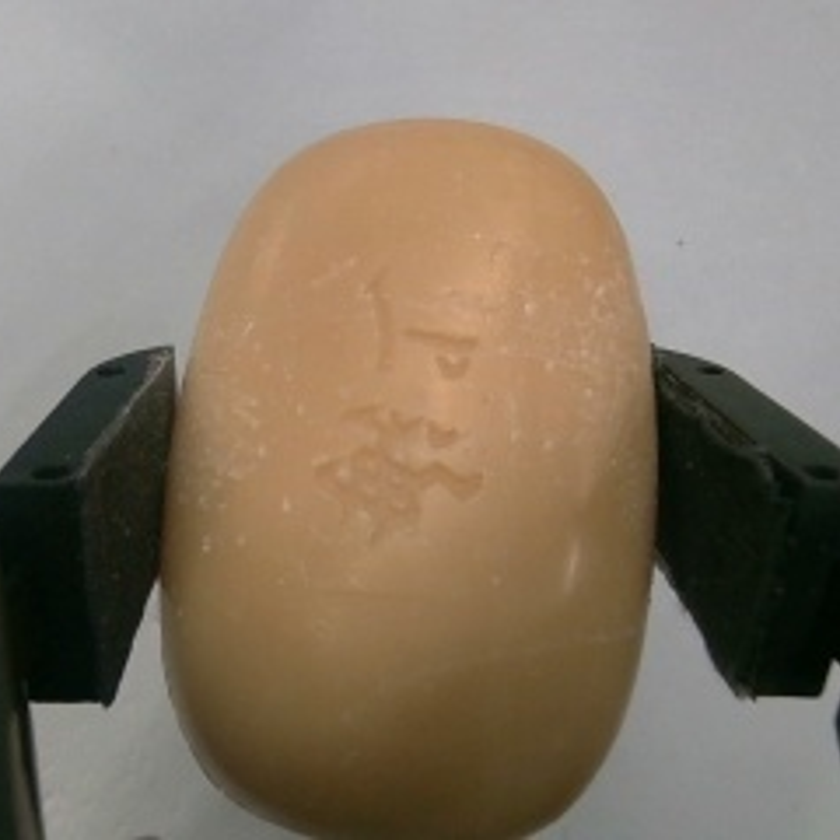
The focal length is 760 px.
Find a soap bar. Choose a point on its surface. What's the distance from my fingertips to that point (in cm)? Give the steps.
Where the fingertips would meet: pixel (387, 387), depth: about 10.8 cm
Soap bar: pixel (411, 467), depth: about 7.8 cm
Forward = object depth - fingertip depth = 7.8 - 10.8 = -3.0 cm
Right of the fingertips: about 0.1 cm
Down from the fingertips: about 0.9 cm
Distance = sqrt(forward^2 + right^2 + down^2) = sqrt((-3.0)^2 + 0.1^2 + 0.9^2) = 3.1 cm
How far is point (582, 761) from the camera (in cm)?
8.3
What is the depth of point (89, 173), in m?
0.194
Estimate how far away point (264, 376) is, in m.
0.085
